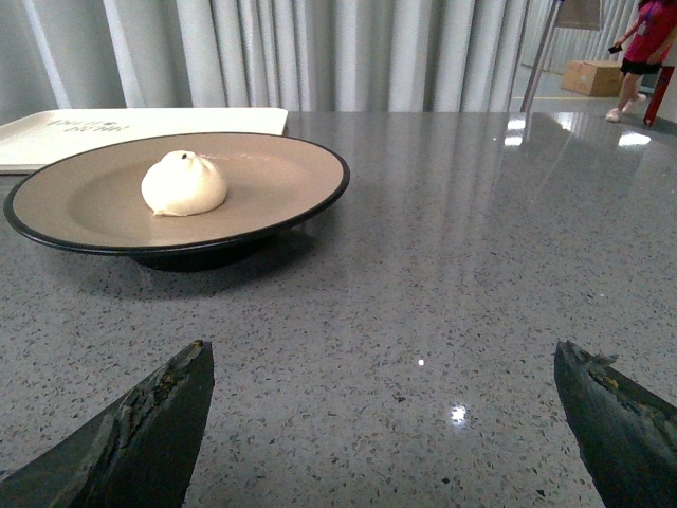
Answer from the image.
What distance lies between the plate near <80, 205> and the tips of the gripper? 11.0 inches
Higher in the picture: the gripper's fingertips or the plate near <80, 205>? the plate near <80, 205>
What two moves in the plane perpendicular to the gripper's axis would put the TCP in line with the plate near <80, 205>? 7.5 inches left, then 1.8 inches down
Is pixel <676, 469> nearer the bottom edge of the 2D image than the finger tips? yes
